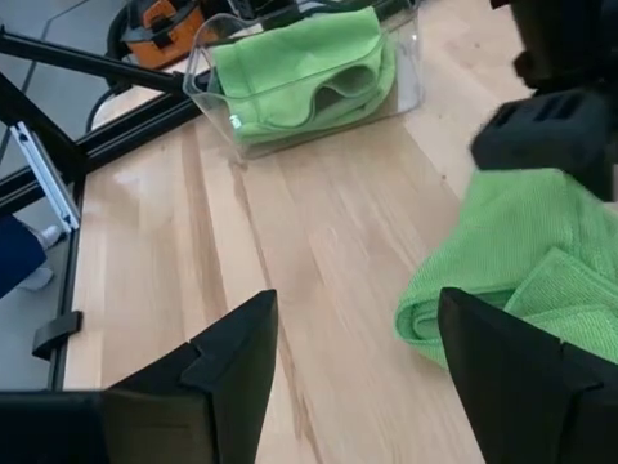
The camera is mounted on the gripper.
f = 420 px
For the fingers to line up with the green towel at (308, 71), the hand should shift 1 inch to the left.
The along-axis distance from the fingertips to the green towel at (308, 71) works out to 15 inches.
